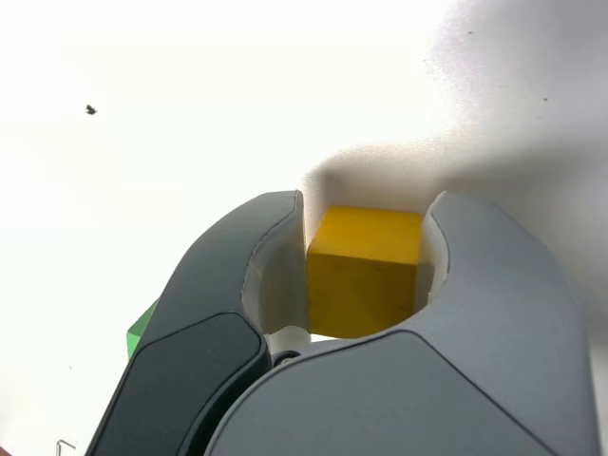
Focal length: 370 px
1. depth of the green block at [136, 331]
It's about 0.192 m away.
